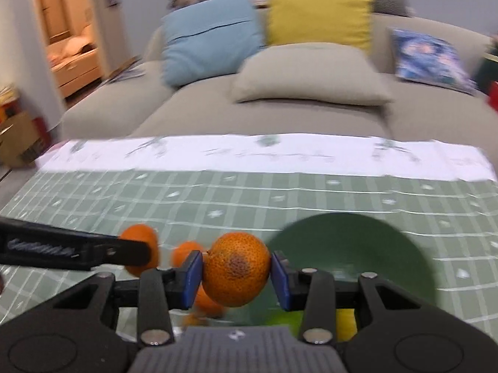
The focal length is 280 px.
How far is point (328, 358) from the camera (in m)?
0.048
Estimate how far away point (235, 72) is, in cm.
102.6
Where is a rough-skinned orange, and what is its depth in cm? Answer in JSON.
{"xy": [236, 269], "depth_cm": 12.9}
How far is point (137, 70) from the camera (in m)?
1.011
